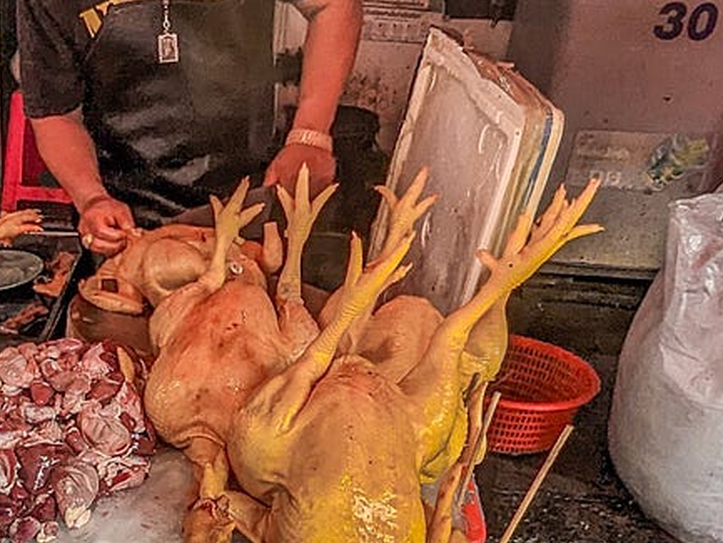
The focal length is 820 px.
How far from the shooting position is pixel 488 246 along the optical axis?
75.5 inches

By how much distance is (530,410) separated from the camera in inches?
118

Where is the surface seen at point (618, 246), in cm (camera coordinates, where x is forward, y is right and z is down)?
(521, 121, -18)

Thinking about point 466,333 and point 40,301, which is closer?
point 466,333

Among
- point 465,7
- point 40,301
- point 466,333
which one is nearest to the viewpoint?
point 466,333

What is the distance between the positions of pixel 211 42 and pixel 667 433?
1808 millimetres

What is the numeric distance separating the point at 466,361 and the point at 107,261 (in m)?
0.89

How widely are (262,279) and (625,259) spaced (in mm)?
3512

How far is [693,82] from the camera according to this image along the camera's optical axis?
4.78 m

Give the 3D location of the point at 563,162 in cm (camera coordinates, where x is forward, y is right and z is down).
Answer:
(489, 92, -60)

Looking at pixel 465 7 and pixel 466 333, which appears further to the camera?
pixel 465 7

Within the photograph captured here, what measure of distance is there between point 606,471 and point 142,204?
179 centimetres

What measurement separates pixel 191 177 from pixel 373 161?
5.76 feet

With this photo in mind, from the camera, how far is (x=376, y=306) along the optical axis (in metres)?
2.07

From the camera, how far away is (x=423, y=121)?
8.40 feet

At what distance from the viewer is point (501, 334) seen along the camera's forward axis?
1.97 meters

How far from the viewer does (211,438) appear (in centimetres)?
178

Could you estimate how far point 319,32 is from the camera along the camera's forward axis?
3199 mm

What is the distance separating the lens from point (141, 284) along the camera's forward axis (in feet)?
6.67

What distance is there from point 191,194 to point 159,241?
1.28 meters

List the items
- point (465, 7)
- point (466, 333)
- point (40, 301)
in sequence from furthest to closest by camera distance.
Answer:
point (465, 7)
point (40, 301)
point (466, 333)

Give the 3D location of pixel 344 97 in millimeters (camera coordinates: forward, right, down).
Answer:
(5474, -148, -1108)
